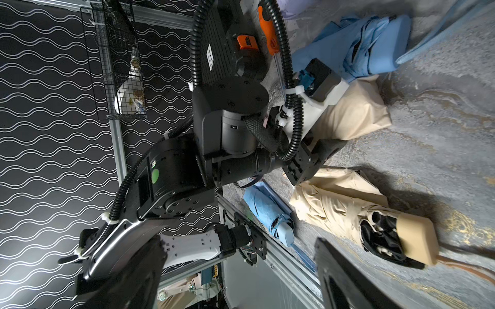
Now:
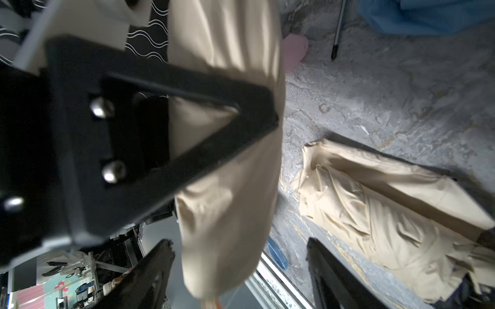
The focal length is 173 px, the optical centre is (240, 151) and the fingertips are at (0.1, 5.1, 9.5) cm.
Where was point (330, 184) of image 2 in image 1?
[301, 194]
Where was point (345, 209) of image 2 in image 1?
[311, 206]
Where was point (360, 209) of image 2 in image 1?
[317, 203]
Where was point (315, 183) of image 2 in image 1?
[295, 196]
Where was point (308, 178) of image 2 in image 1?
[292, 194]
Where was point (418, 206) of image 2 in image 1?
[351, 192]
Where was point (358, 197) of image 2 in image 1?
[314, 196]
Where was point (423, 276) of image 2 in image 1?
[352, 232]
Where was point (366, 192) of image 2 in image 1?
[320, 192]
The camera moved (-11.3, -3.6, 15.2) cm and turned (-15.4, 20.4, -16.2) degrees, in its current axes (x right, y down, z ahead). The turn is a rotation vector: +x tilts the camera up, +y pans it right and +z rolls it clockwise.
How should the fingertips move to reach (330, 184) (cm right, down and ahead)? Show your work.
Match in image 1: (301, 194)
Lens distortion: small
Corrected for the turn = (301, 194) rotated by (15.4, -20.4, 16.2) degrees = (230, 151)
Parallax in x = 230 - 330 = -100 px
Pixels from centre = 230 - 240 = -10 px
Depth = (focal length * move right - pixels from centre * move ahead) / parallax = (173 * (-11.3) - (-10) * 15.2) / (-100) = (-1954.9 - (-152)) / (-100) = -1802.9 / (-100) = 18.0 cm
Right of the camera ≈ 9.4 cm
Down from the camera ≈ 3.2 cm
From the fingertips = (right, down, depth) - fingertips = (9.4, 3.2, 18.0) - (0.1, 5.1, 9.5) = (9.3, -1.9, 8.5) cm
If I closed now, would that point be between the fingertips? no
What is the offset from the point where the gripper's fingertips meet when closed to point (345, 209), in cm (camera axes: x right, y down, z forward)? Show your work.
Match in image 1: (311, 206)
Lens distortion: small
Corrected for the turn = (311, 206) rotated by (15.4, -20.4, 16.2) degrees = (235, 163)
Parallax in x = 235 - 345 = -110 px
Pixels from centre = 235 - 240 = -5 px
Depth = (focal length * move right - pixels from centre * move ahead) / parallax = (173 * (-11.3) - (-5) * 15.2) / (-110) = (-1954.9 - (-76)) / (-110) = -1878.9 / (-110) = 17.1 cm
Right of the camera ≈ 10.5 cm
Down from the camera ≈ 5.3 cm
From the fingertips = (right, down, depth) - fingertips = (10.5, 5.3, 17.1) - (0.1, 5.1, 9.5) = (10.4, 0.2, 7.6) cm
If I closed now, would that point be between the fingertips? no
